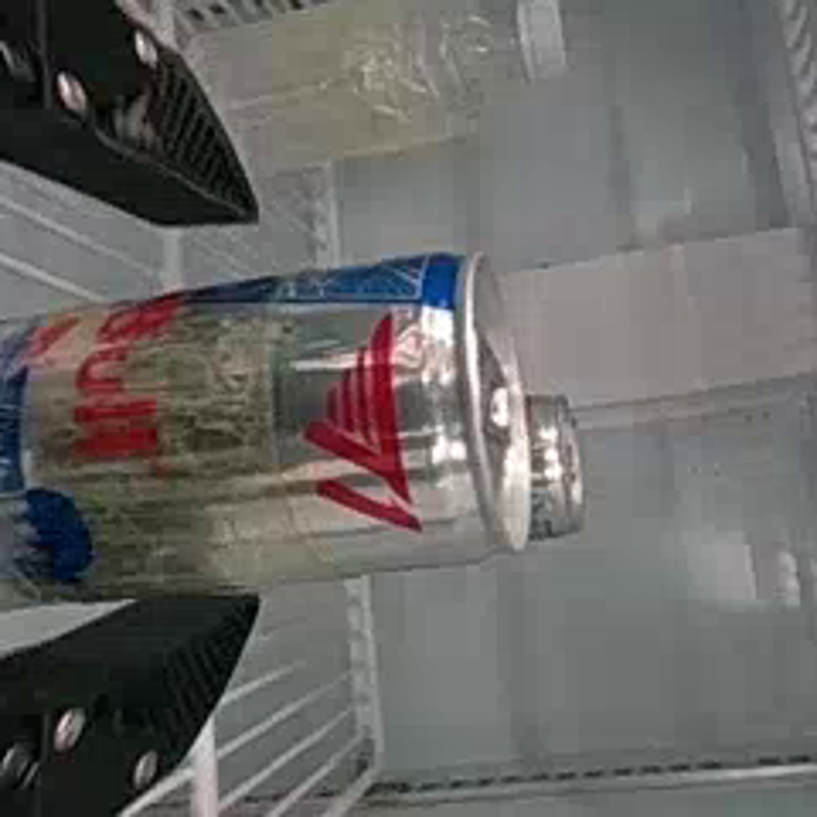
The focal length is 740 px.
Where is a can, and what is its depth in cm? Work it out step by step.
Position in the image: (556, 464)
Edge pixels: (556, 396), (556, 536)
Size in pixels = 536 − 396 = 140 px
True size ≈ 4.8 cm
Distance from the camera = focal length × true size ÷ size in pixels = 740 × 4.8 ÷ 140 = 25.4 cm
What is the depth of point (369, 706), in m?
0.399
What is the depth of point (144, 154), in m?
0.135
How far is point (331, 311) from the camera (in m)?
0.108
